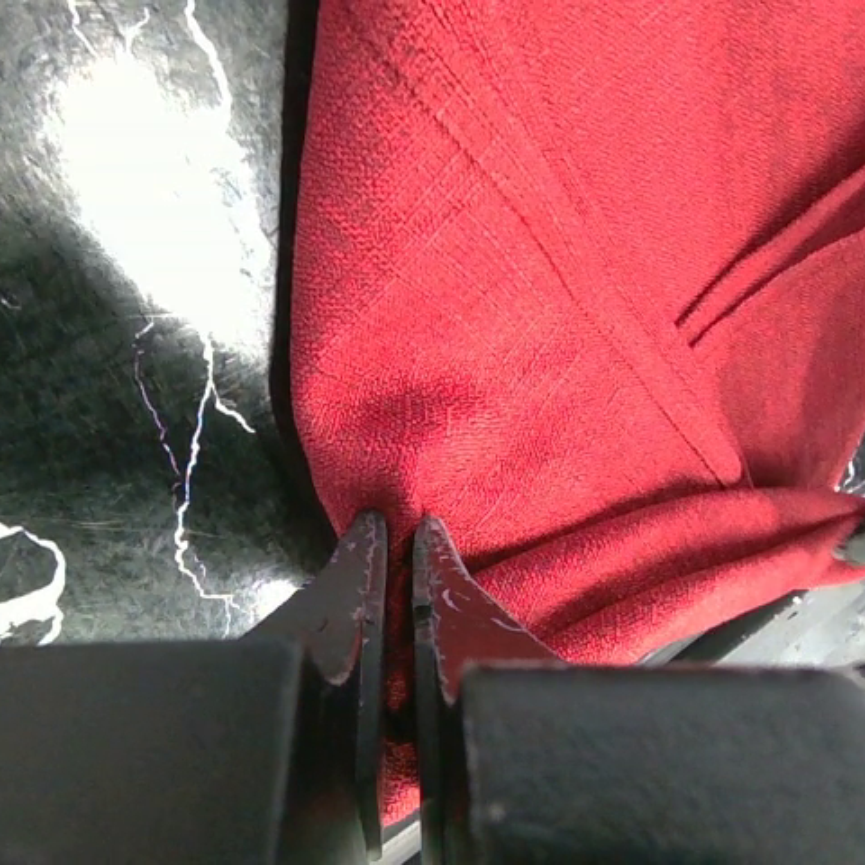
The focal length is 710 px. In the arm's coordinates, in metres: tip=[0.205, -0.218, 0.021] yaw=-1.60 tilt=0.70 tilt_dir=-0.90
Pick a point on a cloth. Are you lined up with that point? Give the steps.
Cloth: at (631, 251)
Where the gripper would land if lowered straight down: (406, 530)
Error right in the image ≈ 0.063 m
Error up in the image ≈ 0.052 m
Image right, in the arm's axes = (cos(yaw), sin(yaw)) = (cos(-1.60), sin(-1.60)) = (-0.029, -1.000)
Image up, in the arm's axes = (-sin(yaw), cos(yaw)) = (1.000, -0.029)
Move = error right * image right + error up * image up = 0.063 * (-0.029, -1.000) + 0.052 * (1.000, -0.029) = (0.050, -0.065) m
New position = tip + move = (0.205, -0.218) + (0.050, -0.065) = (0.255, -0.283) m
Length of the move = sqrt(0.050^2 + (-0.065)^2) = 0.082 m
Lined up (within 0.02 m)? 0.082 >= 0.02, so no
